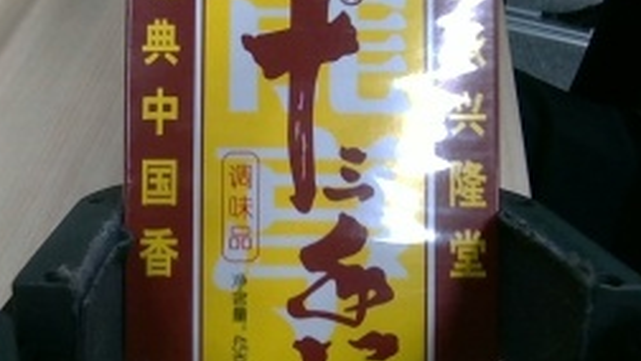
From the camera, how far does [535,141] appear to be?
324 millimetres

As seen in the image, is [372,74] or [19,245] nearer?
[372,74]

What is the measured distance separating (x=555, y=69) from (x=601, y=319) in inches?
60.34

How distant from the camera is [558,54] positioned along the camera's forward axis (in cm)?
150.7

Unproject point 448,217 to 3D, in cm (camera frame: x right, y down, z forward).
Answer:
(1.9, 0.6, 8.7)

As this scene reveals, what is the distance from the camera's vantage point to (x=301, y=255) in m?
0.09

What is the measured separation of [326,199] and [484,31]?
0.114 feet

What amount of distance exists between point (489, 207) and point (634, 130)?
0.28 meters

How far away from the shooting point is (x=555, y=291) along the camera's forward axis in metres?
0.07

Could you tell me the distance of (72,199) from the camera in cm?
16.1

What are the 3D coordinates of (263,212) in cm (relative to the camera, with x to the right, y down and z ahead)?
(-0.9, 0.5, 8.4)

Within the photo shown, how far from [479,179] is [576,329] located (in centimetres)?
2.6

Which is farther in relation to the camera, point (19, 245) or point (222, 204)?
point (19, 245)

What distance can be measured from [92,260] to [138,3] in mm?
41

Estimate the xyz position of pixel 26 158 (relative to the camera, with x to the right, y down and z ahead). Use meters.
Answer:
(-0.093, -0.007, 0.166)

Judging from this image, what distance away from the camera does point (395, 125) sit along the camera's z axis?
3.42 inches

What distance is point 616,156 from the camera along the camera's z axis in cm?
31.6

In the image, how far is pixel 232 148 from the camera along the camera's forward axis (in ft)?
0.28

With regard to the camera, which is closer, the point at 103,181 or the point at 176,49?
the point at 176,49

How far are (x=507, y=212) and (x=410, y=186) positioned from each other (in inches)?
0.60

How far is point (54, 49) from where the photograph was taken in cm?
19.6
